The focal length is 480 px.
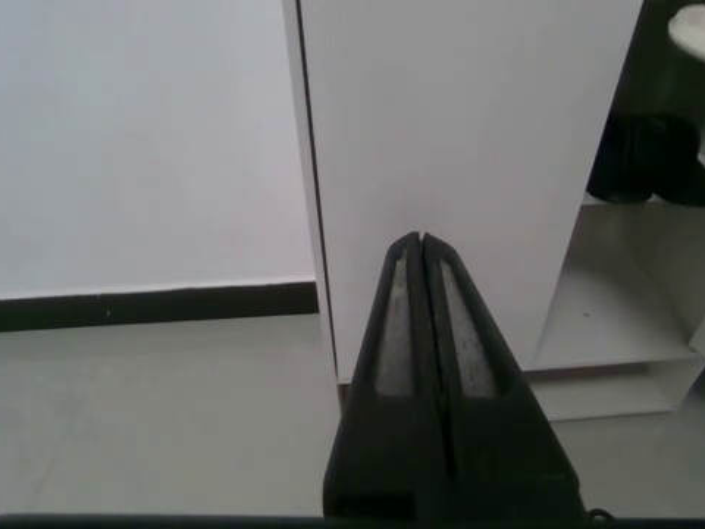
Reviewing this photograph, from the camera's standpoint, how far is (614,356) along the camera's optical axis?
2.024ft

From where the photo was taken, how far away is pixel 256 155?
2.253 ft

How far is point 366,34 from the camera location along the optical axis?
0.334m

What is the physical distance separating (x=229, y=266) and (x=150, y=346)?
0.638ft

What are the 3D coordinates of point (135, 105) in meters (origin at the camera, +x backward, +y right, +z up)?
(-0.642, -0.279, 0.206)

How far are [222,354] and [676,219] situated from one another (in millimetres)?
721

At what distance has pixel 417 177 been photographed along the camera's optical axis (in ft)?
1.336

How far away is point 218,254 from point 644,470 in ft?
2.331

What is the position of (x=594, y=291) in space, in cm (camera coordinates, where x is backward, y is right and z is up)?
(-69.9, 36.2, -4.1)

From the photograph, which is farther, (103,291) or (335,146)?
(103,291)

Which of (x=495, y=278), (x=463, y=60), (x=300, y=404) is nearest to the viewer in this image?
(x=463, y=60)

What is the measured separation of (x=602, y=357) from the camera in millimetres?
616

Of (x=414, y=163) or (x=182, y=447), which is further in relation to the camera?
(x=182, y=447)

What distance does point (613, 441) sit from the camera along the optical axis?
0.675 m

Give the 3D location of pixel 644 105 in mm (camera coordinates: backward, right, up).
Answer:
(-656, 411, 225)

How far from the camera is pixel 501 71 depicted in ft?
1.167

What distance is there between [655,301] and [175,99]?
0.726m

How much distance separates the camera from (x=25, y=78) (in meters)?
0.618

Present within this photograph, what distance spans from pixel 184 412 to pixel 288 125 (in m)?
0.452

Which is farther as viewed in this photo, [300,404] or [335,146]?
[300,404]

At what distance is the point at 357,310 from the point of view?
50.1 centimetres

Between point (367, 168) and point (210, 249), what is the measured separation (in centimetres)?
45.8

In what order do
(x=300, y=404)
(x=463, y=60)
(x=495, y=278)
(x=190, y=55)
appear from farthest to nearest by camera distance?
(x=300, y=404) > (x=190, y=55) > (x=495, y=278) > (x=463, y=60)
